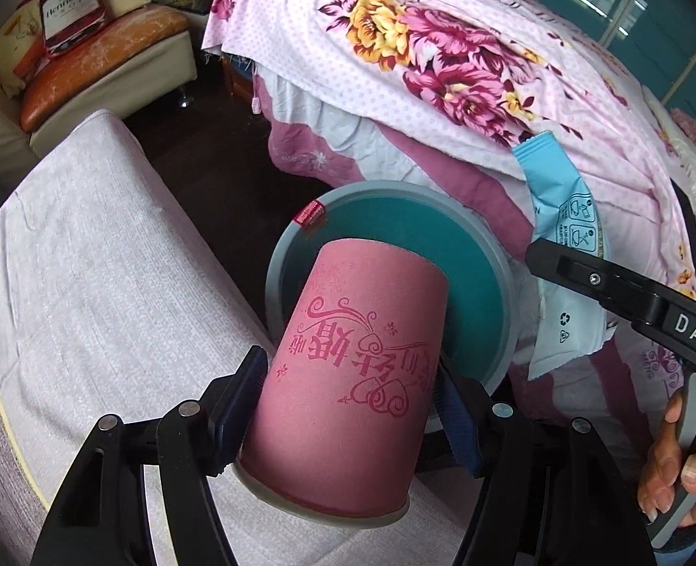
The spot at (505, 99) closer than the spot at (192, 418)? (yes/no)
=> no
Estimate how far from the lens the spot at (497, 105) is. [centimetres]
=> 21.2
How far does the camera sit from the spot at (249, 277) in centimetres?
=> 74.6
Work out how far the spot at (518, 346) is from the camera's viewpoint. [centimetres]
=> 39.8
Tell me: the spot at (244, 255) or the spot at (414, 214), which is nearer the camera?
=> spot at (414, 214)
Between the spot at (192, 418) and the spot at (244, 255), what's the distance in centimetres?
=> 74.5
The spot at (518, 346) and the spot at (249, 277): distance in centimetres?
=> 64.3
